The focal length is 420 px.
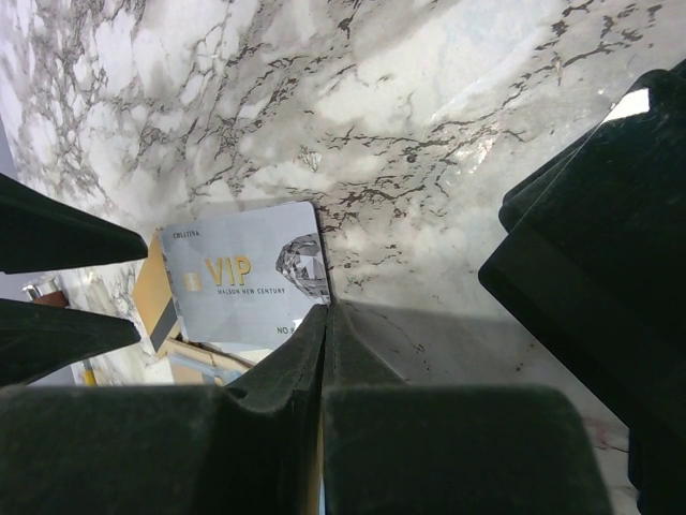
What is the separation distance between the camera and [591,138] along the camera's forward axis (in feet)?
0.257

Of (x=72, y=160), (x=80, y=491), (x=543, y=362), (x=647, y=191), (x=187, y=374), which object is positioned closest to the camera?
(x=80, y=491)

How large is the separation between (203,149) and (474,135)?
13.7cm

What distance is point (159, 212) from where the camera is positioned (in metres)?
0.250

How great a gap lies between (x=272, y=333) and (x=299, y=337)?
6.7 cm

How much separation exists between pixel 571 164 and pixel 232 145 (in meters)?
0.137

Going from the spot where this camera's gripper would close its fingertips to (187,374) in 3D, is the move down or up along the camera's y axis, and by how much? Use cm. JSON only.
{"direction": "down", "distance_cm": 4.8}

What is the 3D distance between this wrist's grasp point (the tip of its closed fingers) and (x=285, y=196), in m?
0.048

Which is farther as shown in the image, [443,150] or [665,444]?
[443,150]

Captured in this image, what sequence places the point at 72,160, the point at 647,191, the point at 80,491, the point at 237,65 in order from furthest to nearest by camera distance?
the point at 72,160 > the point at 237,65 > the point at 647,191 > the point at 80,491

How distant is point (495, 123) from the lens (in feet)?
0.321

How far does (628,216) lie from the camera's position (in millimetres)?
77

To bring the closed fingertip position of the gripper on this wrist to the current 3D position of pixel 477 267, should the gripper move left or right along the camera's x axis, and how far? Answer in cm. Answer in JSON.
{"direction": "right", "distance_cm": 4.0}

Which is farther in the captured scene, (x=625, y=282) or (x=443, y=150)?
(x=443, y=150)

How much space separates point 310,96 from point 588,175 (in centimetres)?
9.1

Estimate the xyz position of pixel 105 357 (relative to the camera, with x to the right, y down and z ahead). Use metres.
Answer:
(-0.255, 0.104, 0.443)

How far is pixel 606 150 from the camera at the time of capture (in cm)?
7.7

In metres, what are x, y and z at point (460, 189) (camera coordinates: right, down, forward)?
(0.029, -0.018, 0.108)

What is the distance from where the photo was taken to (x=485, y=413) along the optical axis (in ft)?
0.107

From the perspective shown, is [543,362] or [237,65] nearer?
[543,362]

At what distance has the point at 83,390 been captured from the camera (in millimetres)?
34

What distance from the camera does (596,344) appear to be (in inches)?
3.37

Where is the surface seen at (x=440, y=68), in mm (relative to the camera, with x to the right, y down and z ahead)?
(23, -48, 104)

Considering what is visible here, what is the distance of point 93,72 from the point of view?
0.904 feet

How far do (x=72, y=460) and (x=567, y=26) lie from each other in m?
0.103

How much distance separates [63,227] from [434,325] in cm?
15.5

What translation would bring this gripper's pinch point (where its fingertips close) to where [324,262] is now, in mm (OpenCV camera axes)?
(-2, -19, 3)
